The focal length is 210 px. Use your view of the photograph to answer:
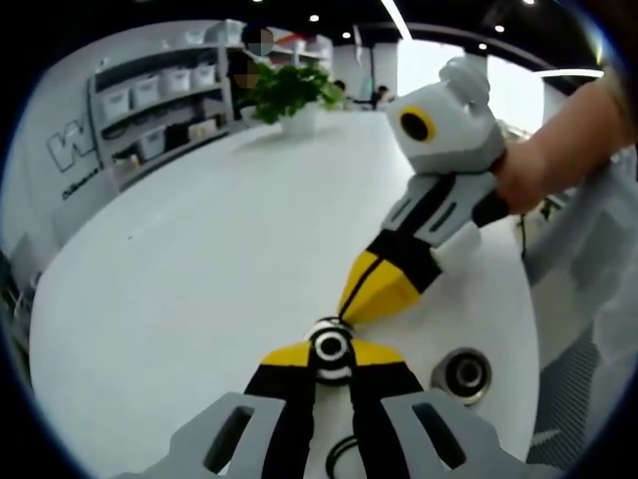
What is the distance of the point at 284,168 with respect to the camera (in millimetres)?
434

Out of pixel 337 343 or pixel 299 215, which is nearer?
pixel 337 343

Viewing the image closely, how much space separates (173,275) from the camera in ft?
0.68

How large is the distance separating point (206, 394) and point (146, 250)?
0.25 metres

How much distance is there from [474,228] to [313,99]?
0.71 m

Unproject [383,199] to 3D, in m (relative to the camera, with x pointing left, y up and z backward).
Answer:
(-0.092, 0.058, -0.293)

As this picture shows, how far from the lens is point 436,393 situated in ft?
0.16

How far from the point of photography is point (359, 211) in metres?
0.27

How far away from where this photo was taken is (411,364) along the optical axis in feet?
0.39

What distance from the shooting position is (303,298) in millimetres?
174

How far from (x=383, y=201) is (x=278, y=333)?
0.732ft

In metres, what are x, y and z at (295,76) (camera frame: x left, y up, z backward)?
(0.082, 0.531, -0.547)

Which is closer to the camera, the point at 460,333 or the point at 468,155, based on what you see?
the point at 468,155

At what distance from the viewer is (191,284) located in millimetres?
195

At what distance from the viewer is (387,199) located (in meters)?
0.29

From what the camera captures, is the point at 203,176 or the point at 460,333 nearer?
the point at 460,333

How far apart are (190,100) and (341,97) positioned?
237.1 centimetres
